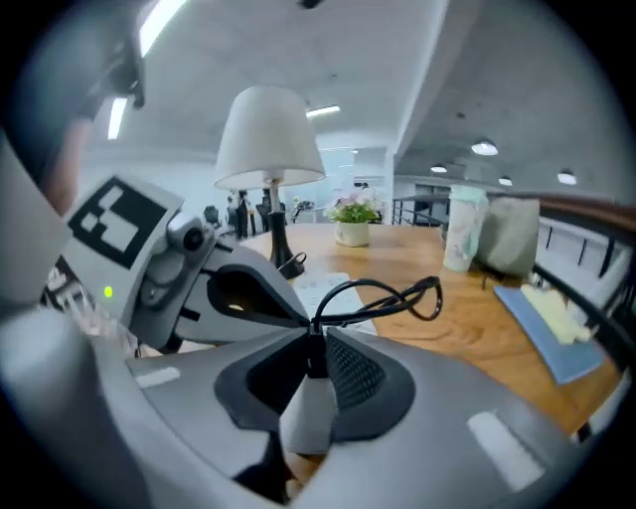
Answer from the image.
whether the spot at pixel (x=301, y=244) is farther from the viewer than the lamp at (x=270, y=140)
Answer: yes
Let me check the distance from the lamp at (x=270, y=140) to the spot at pixel (x=301, y=244). Report lengths in inches. Answer in a sentence.
Answer: Measured point to point, the lamp at (x=270, y=140) and the spot at pixel (x=301, y=244) are 15.6 in apart.
does the camera sit more than 2.7 in from the spot at pixel (x=219, y=320)
Answer: yes
Using depth, how far is the spot at pixel (x=314, y=332) from the spot at pixel (x=445, y=298)? Report lengths in inches. Answer in a sentence.
Answer: The estimated distance from the spot at pixel (x=445, y=298) to the spot at pixel (x=314, y=332) is 9.2 in.
the spot at pixel (x=370, y=326) vs the spot at pixel (x=248, y=307), which is further away
Answer in a sentence.
Answer: Ranking the spot at pixel (x=370, y=326) and the spot at pixel (x=248, y=307) by depth, the farther comes out as the spot at pixel (x=370, y=326).
please estimate depth for the spot at pixel (x=314, y=332)
Report lengths in inches. Answer in a sentence.
Answer: Relative to the camera, the spot at pixel (x=314, y=332) sits at a depth of 4.3 in.
